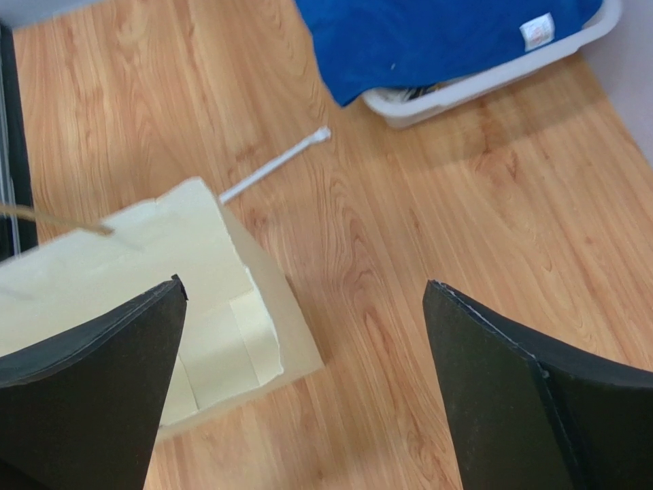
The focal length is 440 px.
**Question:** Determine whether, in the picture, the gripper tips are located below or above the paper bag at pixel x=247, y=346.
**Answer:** The gripper tips appear above the paper bag at pixel x=247, y=346 in the picture.

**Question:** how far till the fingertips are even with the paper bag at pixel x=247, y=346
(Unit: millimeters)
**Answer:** 135 millimeters forward.

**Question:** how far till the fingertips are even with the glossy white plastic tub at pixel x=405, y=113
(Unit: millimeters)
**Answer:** 279 millimeters forward.

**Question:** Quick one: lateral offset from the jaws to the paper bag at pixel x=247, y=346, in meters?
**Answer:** That's 0.061 meters to the left.

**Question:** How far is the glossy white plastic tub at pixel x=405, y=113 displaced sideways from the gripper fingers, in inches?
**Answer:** About 3.8 inches to the right.

